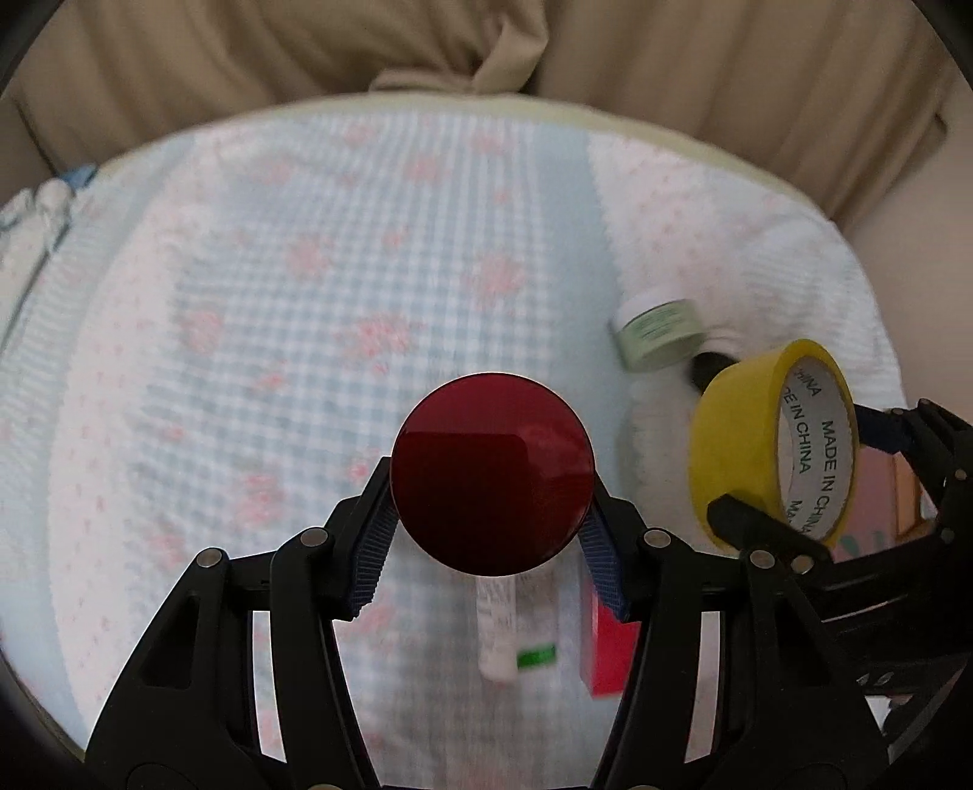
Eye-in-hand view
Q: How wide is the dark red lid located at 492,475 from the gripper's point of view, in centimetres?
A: 5.2 centimetres or so.
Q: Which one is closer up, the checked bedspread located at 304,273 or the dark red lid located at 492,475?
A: The dark red lid is nearer.
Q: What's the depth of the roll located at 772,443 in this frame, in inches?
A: Around 3.6 inches.
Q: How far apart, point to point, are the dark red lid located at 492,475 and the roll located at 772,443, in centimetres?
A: Somewhere around 8.9 centimetres.
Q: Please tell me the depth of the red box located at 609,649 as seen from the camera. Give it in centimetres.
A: The red box located at 609,649 sits about 18.9 centimetres away.
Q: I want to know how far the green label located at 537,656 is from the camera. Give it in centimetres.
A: It's roughly 21.4 centimetres from the lens.
